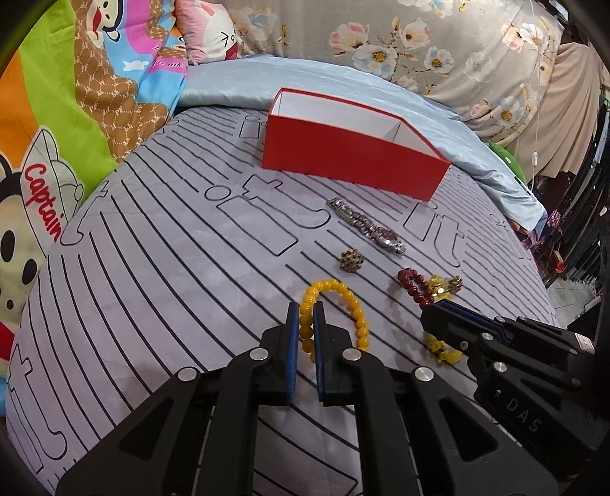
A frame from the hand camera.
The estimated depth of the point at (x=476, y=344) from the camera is 88 millimeters.
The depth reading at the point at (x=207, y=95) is 347 millimeters.
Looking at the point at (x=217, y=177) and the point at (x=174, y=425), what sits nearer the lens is the point at (x=174, y=425).
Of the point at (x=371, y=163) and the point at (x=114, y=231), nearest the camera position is the point at (x=114, y=231).
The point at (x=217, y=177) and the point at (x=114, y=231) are 119 millimeters apart.
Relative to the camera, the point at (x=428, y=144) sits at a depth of 288 millimeters.
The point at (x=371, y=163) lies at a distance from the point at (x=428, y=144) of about 128 millimeters.
